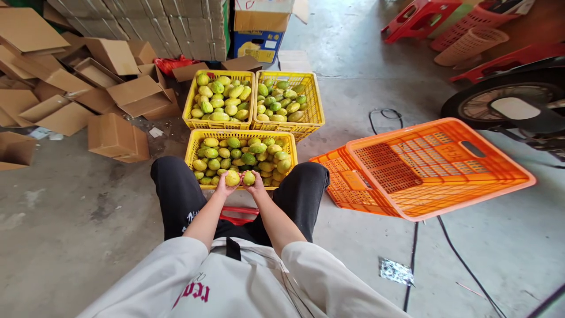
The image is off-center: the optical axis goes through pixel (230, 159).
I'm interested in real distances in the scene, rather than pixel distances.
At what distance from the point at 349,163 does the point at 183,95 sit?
117.2cm

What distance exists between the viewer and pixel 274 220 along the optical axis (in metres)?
0.336

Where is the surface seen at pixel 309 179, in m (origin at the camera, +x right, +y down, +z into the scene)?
(0.228, 0.077, 0.398)

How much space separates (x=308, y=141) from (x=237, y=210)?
711 millimetres

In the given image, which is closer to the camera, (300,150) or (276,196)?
(276,196)

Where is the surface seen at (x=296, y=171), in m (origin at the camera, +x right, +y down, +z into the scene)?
(0.213, 0.052, 0.446)

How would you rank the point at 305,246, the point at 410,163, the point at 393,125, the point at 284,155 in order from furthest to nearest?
the point at 393,125
the point at 410,163
the point at 284,155
the point at 305,246

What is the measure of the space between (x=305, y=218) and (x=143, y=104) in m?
1.115

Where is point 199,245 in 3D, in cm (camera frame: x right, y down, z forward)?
(-6.4, 23.3, 28.1)

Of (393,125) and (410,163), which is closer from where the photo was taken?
(410,163)

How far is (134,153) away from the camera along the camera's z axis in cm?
78.6

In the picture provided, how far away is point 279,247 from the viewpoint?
275mm

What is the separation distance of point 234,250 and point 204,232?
7.9 centimetres

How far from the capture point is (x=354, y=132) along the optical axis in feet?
3.110

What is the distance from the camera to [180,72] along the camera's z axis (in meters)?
0.961

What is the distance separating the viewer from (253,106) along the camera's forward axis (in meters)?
0.702

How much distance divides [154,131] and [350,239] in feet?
4.691

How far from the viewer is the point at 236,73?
2.634 feet

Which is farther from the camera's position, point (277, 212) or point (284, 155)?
point (284, 155)

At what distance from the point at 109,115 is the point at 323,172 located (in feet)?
3.366

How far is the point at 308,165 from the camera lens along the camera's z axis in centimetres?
43.7

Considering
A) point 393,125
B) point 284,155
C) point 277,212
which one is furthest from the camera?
point 393,125

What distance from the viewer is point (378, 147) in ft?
2.949
